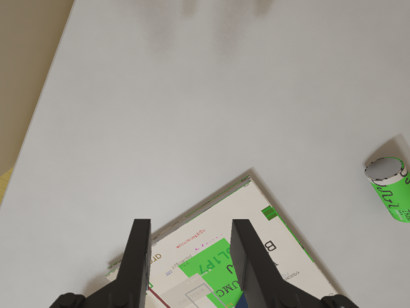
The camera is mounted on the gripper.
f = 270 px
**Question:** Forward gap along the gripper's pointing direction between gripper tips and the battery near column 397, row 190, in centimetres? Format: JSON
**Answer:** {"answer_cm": 8.5}

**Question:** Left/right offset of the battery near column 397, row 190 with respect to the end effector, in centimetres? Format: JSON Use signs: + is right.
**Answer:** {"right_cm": 16.5}

